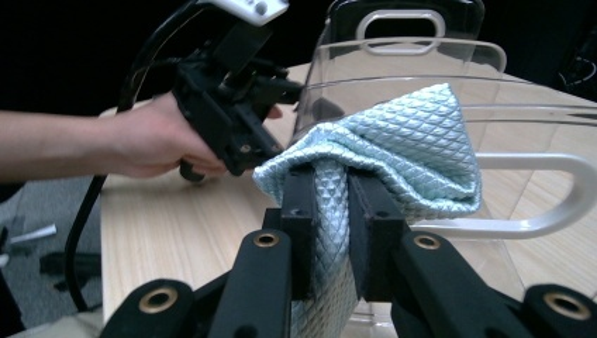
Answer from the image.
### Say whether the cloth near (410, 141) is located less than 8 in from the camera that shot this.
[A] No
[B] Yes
[B] Yes

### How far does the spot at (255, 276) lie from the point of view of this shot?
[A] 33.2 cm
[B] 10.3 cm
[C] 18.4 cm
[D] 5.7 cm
[D] 5.7 cm

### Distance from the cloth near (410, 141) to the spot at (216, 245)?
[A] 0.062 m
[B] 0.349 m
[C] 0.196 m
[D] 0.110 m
[C] 0.196 m

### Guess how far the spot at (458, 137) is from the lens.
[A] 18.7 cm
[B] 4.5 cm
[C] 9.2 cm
[C] 9.2 cm

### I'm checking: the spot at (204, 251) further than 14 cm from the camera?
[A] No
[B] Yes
[B] Yes

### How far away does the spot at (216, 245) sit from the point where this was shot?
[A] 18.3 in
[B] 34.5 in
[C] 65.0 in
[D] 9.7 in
[D] 9.7 in

